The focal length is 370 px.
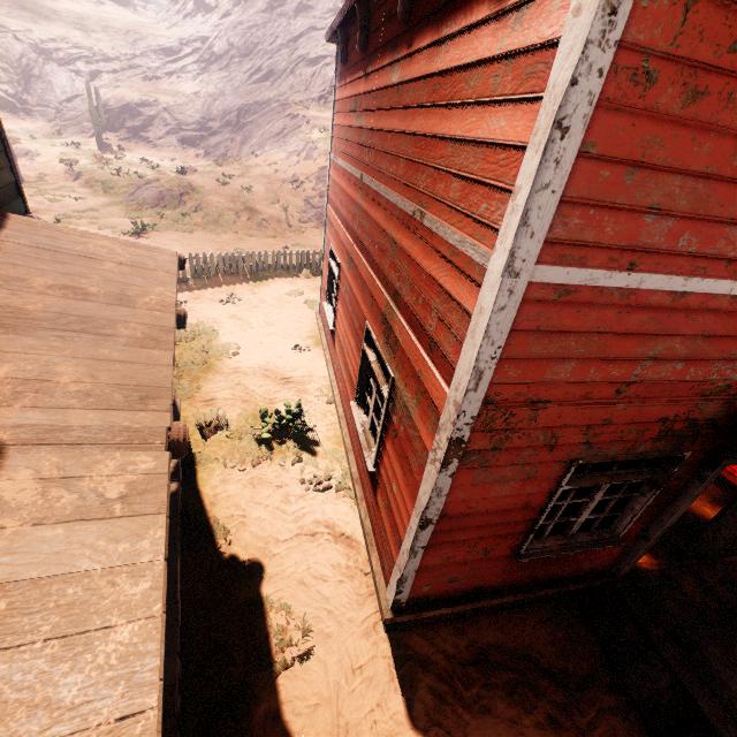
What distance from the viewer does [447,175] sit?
2.85 meters

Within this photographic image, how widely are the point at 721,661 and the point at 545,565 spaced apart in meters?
2.20

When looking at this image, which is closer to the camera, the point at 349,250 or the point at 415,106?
the point at 415,106

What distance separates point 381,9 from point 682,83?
4350 millimetres

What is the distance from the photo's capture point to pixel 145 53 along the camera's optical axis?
45156 mm

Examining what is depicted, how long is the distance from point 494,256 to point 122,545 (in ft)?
8.23

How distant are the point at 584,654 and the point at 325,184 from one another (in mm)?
24099

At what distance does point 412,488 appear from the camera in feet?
11.7

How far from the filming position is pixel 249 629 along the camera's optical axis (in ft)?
15.3

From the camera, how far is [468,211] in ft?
8.28

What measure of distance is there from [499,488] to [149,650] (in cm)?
281

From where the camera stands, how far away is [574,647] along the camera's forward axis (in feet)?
16.5

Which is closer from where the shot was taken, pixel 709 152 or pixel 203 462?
pixel 709 152

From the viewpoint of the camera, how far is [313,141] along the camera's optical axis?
2675 cm

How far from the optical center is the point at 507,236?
2.08m

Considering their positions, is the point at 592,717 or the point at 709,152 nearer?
the point at 709,152

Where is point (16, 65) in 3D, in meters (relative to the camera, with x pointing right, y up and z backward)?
(-37.14, 32.04, -38.91)

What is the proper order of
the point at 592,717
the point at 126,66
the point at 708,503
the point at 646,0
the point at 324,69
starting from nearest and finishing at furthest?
the point at 646,0 < the point at 592,717 < the point at 708,503 < the point at 324,69 < the point at 126,66

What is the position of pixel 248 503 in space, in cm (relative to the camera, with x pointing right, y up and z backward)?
(-204, -229, -625)

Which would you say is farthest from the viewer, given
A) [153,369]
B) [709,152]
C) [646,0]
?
[153,369]

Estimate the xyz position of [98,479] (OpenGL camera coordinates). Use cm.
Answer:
(-149, -61, -203)

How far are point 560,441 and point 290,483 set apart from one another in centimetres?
492

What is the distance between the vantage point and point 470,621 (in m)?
5.17
